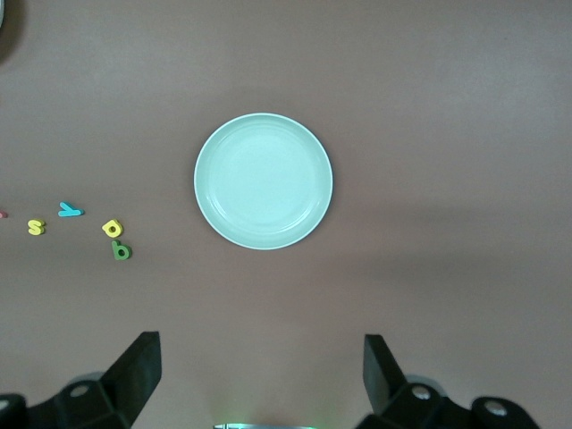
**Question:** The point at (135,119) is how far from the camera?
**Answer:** approximately 497 millimetres

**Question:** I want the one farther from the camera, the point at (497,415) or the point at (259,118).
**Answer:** the point at (259,118)

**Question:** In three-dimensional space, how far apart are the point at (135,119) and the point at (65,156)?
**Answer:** approximately 124 millimetres

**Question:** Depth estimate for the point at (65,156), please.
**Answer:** approximately 512 millimetres

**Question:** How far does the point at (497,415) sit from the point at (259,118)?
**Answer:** approximately 441 millimetres

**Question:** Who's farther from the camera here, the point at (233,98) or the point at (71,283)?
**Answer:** the point at (71,283)

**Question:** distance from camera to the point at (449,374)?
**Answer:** approximately 607 millimetres

